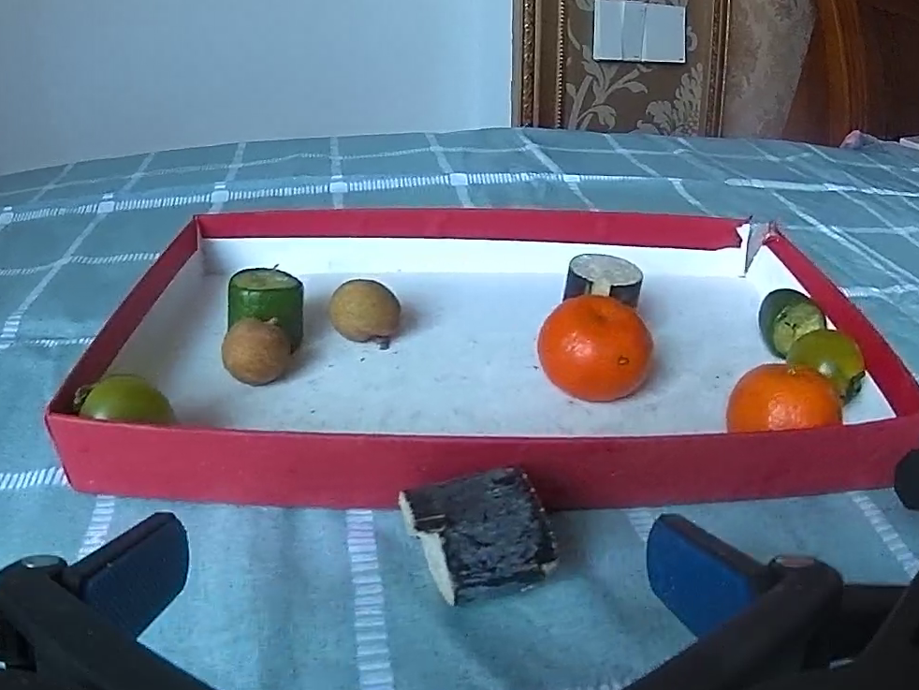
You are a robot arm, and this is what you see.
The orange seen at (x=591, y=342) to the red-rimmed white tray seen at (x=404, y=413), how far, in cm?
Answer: 8 cm.
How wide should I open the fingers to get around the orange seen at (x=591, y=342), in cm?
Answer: 4 cm.
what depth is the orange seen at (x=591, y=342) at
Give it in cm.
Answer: 26 cm.
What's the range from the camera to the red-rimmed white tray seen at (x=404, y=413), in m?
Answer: 0.26 m.
